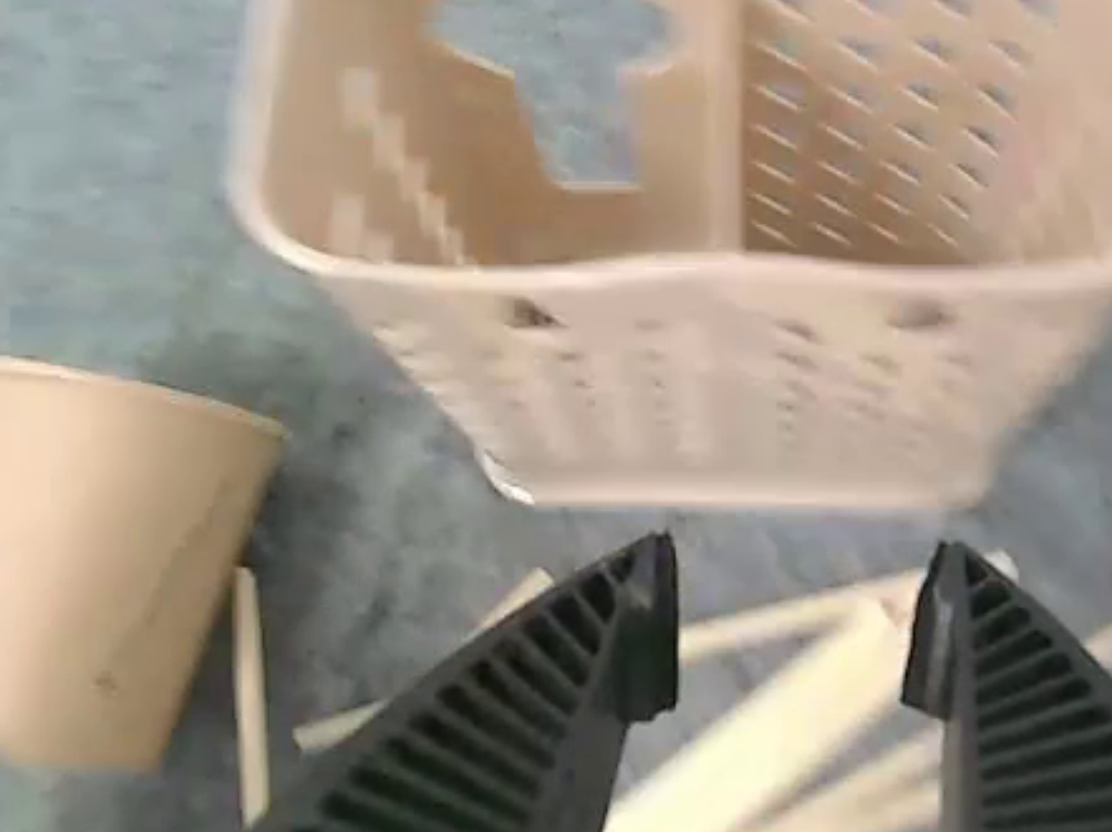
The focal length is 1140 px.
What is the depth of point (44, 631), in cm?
26.5
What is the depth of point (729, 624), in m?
0.31
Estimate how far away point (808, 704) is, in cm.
30.1
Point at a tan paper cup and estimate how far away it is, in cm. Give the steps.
Position in the image: (99, 492)
Endpoints: (70, 764), (125, 382)
Size in the image = sqrt((125 - 70)^2 + (764 - 382)^2) = 386 px
True size: about 9.0 cm
Depth = focal length * true size / size in the image = 1140 * 9.0 / 386 = 26.6 cm
